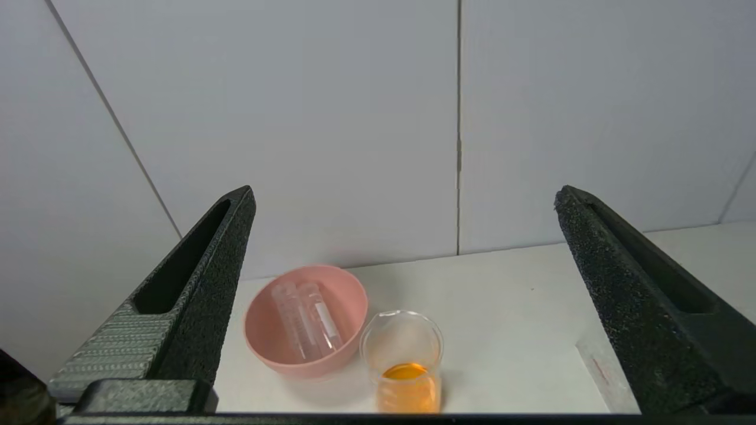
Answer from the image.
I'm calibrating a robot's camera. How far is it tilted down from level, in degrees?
38
